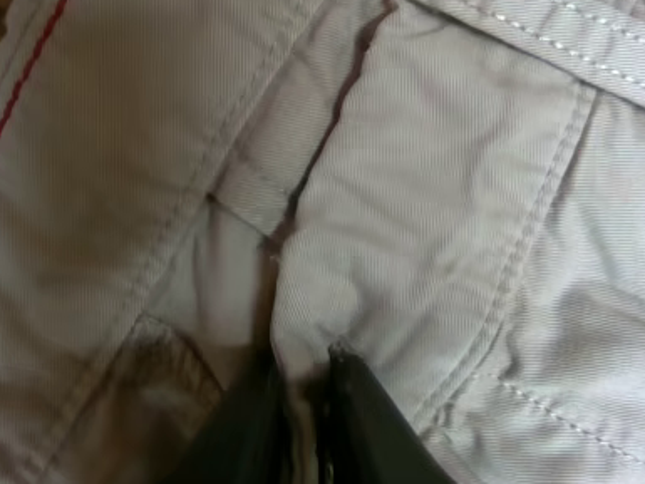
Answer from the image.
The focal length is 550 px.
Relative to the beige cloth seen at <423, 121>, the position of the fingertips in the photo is lower.
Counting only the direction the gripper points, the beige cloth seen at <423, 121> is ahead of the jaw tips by 0.7 inches.
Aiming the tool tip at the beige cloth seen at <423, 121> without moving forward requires 0.8 inches to the right and 1.6 inches up.
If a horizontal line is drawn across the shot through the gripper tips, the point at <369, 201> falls above it.
